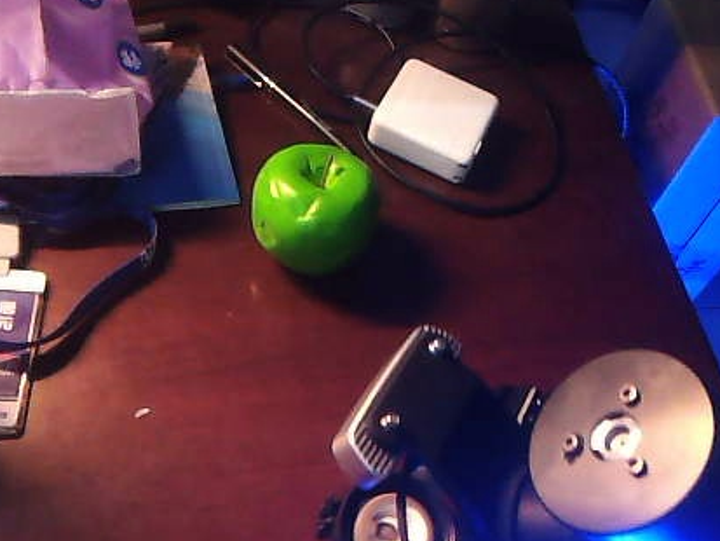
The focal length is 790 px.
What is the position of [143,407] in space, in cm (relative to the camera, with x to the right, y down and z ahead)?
(-12.3, 7.8, 45.2)

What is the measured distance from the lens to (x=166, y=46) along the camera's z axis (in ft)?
1.975

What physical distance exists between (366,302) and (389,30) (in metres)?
0.274

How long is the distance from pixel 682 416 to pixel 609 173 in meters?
0.429

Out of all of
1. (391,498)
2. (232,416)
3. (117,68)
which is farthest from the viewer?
(117,68)

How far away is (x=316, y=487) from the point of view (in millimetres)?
438

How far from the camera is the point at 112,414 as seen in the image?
0.448m

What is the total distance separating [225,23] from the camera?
65.3cm

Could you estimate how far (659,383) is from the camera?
0.235 metres

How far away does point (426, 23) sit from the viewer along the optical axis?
678mm

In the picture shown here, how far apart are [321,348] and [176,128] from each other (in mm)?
193

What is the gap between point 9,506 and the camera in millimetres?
410

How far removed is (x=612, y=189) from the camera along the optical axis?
2.011 feet

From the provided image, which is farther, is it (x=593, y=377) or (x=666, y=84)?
(x=666, y=84)

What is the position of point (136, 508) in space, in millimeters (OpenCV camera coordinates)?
(-118, 126, 419)

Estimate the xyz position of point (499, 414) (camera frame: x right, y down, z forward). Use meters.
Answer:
(0.062, 0.064, 0.344)

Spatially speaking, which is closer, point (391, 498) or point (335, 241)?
point (391, 498)

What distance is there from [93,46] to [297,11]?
0.216 metres

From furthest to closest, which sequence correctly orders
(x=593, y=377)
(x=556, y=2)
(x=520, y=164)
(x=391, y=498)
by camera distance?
(x=556, y=2) > (x=520, y=164) > (x=391, y=498) > (x=593, y=377)

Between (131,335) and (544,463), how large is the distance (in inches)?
11.91

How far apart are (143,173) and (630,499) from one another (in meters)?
0.409

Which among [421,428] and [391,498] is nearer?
[421,428]

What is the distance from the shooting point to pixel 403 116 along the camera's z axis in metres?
0.581
